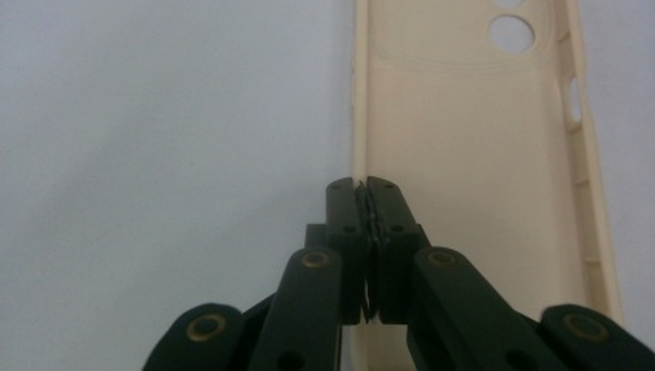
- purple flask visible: No
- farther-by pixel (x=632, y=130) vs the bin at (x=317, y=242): Not in view
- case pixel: (x=471, y=155)
